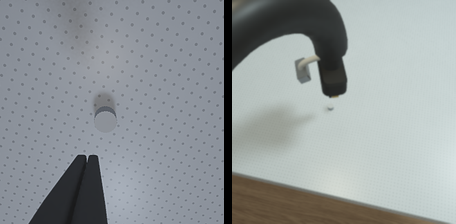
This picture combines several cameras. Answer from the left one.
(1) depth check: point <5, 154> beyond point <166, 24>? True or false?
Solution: True
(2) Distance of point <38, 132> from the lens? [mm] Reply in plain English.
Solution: Looks like 183 mm.
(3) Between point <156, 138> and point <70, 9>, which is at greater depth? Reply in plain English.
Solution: I think point <156, 138>.
